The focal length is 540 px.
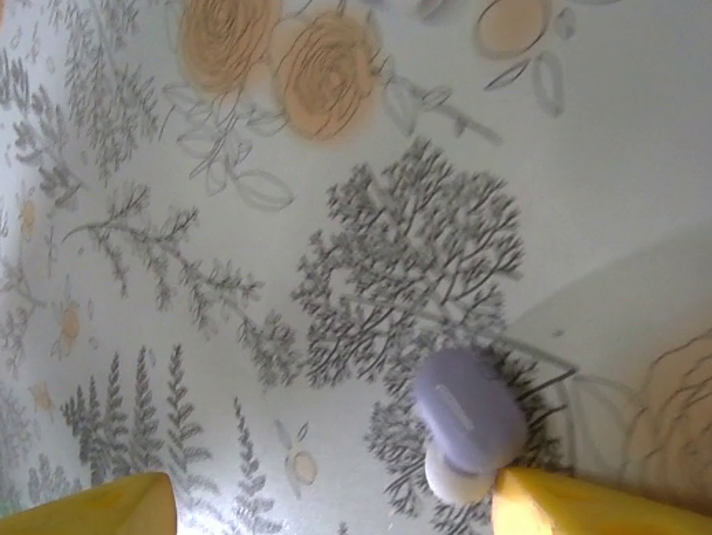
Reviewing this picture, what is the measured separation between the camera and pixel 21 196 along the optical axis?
0.227m

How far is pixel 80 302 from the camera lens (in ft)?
0.639

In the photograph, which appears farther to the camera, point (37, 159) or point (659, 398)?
point (37, 159)

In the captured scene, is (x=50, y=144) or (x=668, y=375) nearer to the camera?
(x=668, y=375)

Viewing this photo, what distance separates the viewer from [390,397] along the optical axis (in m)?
0.111

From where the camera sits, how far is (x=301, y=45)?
125 mm

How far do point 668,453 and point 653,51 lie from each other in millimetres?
60

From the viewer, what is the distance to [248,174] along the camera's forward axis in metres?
0.136

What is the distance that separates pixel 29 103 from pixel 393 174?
7.42 inches

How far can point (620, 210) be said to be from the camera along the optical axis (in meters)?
0.085

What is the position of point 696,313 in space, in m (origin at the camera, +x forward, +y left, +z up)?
(0.079, -0.049, -0.007)

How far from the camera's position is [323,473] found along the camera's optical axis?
12.2 cm

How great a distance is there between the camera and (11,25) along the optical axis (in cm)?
22.9

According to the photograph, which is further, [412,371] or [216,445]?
[216,445]

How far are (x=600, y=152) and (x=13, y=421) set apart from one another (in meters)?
0.268

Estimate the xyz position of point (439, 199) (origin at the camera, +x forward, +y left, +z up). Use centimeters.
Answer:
(10.4, -1.6, 1.3)

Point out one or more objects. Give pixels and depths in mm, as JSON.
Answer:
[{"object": "tablecloth", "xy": [91, 238], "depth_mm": 188}]
